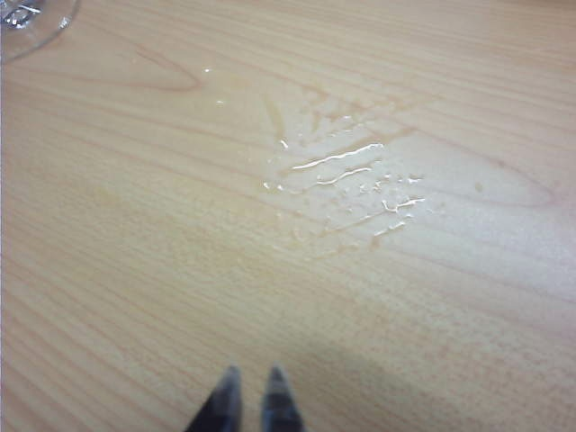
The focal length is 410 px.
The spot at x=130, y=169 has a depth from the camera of 18cm.
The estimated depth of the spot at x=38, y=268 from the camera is 16cm.
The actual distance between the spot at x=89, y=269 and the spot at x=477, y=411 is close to 14cm.
